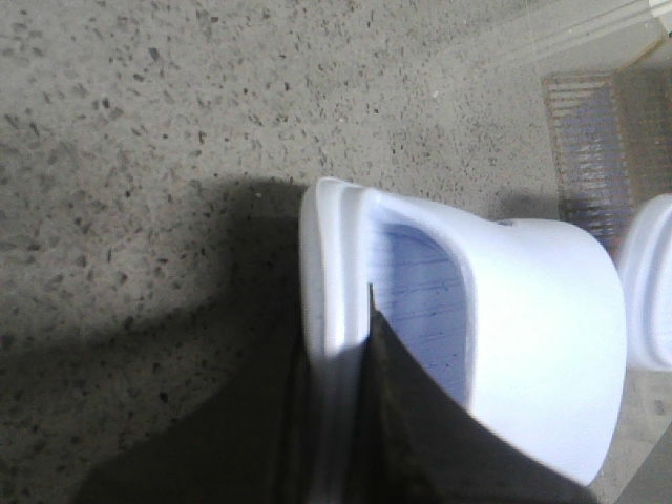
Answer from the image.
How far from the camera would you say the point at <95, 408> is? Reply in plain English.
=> Close to 10.8 centimeters.
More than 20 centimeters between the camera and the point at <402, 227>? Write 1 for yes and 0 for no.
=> 0
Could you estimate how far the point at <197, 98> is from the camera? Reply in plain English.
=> 14.2 centimeters or so.
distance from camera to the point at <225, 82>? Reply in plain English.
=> Approximately 15.1 centimeters.
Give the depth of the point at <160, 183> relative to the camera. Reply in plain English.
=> 12.9 centimeters or so.
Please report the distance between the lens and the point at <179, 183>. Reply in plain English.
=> Its depth is about 13.3 centimeters.
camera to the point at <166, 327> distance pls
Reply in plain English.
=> About 12.3 centimeters.
